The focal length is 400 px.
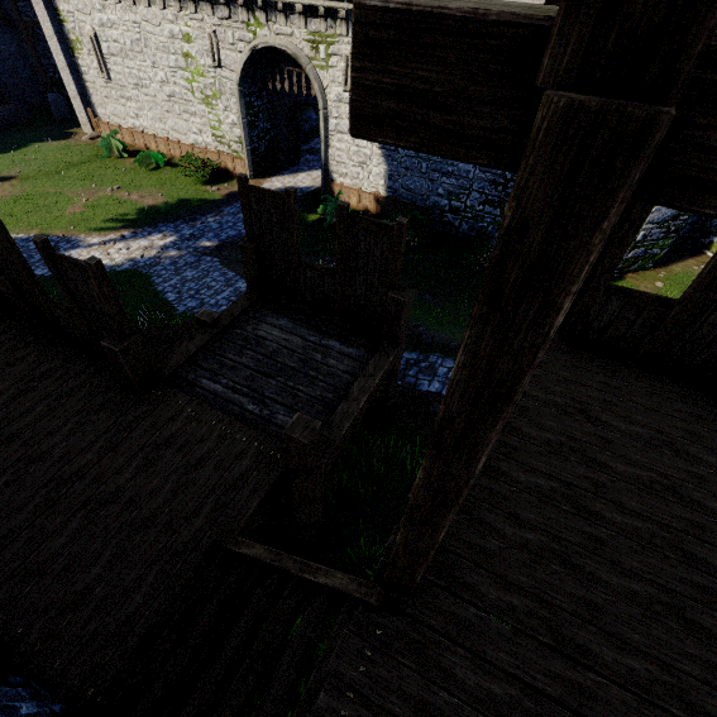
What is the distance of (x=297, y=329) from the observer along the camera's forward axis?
24.7 ft

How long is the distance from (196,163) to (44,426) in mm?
20875

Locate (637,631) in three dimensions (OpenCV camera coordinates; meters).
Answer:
(2.31, 2.27, 3.36)

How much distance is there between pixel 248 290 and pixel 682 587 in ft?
24.9

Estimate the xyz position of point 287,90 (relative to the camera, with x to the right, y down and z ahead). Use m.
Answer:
(-3.54, -13.24, 20.21)

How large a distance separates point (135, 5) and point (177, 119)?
500 cm

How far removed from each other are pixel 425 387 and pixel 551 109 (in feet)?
30.9

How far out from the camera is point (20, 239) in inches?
714

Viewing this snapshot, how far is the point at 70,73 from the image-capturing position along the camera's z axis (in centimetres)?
2449

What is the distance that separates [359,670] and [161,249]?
18.9 meters

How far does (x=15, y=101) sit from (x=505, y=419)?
136 ft

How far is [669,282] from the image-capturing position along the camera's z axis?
1836cm

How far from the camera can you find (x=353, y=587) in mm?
3430

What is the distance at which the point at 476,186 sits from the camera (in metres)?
18.5

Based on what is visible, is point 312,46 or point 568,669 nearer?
point 568,669

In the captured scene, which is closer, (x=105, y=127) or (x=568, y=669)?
(x=568, y=669)

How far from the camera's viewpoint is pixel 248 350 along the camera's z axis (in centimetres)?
706

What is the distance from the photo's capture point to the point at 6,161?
76.6 ft

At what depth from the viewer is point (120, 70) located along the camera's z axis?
23.2 metres

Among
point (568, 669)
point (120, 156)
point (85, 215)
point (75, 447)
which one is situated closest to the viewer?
point (568, 669)

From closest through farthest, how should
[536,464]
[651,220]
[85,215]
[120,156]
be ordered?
[536,464], [651,220], [85,215], [120,156]

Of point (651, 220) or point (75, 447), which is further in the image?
point (651, 220)

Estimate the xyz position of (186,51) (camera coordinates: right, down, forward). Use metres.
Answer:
(-8.78, -15.59, 20.69)
